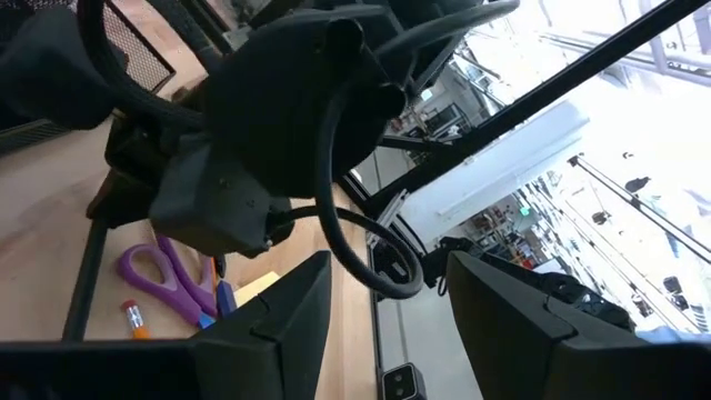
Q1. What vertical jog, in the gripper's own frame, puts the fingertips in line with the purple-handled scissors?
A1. Roughly 0.113 meters down.

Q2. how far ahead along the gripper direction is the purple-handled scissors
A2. Around 0.149 meters to go.

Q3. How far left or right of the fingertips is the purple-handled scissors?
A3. My estimate is 0.147 meters to the left.

